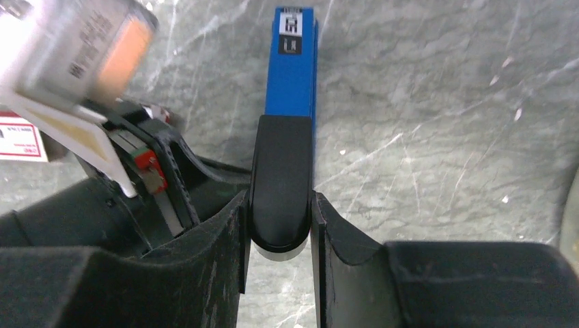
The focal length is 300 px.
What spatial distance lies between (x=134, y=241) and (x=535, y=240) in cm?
29.2

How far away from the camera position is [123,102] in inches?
5.90

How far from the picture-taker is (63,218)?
0.404 ft

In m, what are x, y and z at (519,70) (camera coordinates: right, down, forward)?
(0.158, -0.065, 0.206)

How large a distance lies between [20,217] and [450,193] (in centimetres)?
26.4

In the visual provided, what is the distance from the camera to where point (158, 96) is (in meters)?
0.235

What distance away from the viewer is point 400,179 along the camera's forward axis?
0.775ft

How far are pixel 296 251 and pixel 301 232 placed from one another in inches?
0.41

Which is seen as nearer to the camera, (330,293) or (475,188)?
(330,293)

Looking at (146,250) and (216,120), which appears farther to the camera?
(216,120)

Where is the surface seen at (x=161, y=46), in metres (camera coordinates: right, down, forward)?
(-0.101, -0.088, 0.223)

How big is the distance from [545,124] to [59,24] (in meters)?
0.283

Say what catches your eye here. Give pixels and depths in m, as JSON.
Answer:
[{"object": "red-and-white box", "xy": [19, 136], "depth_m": 0.238}]

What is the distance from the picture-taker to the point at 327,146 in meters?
0.234

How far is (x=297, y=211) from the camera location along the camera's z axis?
0.414ft

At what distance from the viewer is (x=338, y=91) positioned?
0.727 feet

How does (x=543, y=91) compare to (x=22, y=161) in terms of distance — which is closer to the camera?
(x=543, y=91)

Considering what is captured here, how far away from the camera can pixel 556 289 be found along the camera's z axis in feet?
0.103
